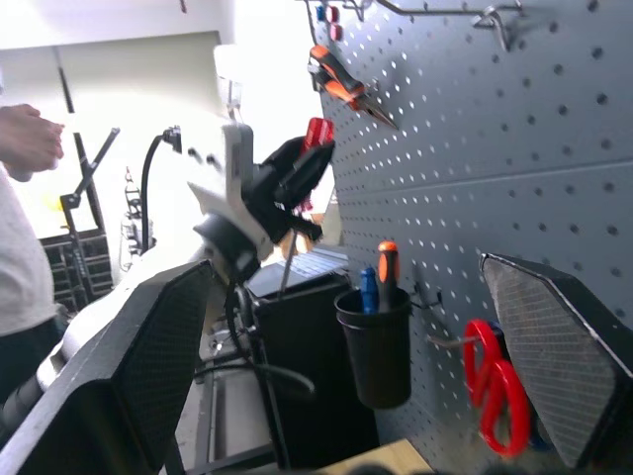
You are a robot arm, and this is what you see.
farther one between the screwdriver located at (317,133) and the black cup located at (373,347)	the black cup
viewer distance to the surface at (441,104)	0.329 metres
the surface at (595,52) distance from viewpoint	0.198 metres
